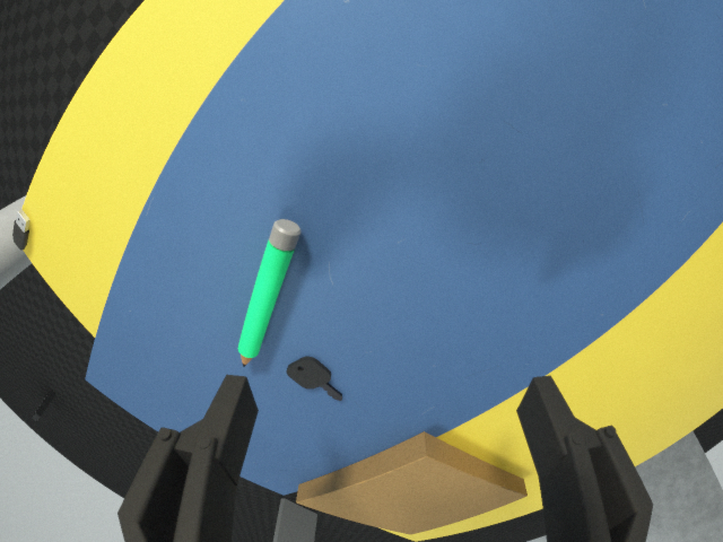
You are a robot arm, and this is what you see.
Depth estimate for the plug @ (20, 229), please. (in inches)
It's 5.8 in away.
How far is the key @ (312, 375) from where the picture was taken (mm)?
194 mm or so.
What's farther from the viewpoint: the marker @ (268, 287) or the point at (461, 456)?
the point at (461, 456)
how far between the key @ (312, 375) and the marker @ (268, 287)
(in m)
It's about 0.072 m.
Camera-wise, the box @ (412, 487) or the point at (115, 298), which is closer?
the point at (115, 298)
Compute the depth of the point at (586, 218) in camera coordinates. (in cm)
13.7 cm or so.
